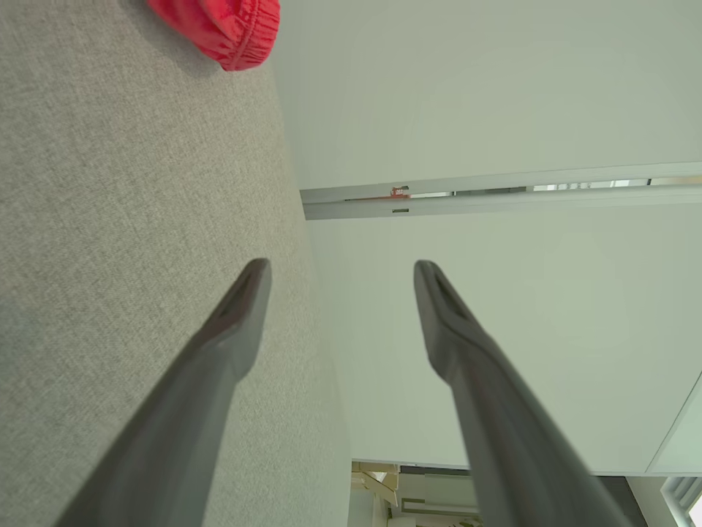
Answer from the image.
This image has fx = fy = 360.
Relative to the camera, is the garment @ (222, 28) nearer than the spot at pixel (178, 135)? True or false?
true
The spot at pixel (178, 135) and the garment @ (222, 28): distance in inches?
about 2.4 inches
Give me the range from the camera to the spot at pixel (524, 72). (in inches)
about 23.8 inches
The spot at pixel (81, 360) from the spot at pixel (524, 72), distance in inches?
about 28.2 inches
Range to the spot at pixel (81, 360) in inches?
about 5.4 inches
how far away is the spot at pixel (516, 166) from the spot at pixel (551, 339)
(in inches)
about 18.7 inches
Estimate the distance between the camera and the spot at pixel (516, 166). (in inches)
about 27.3 inches
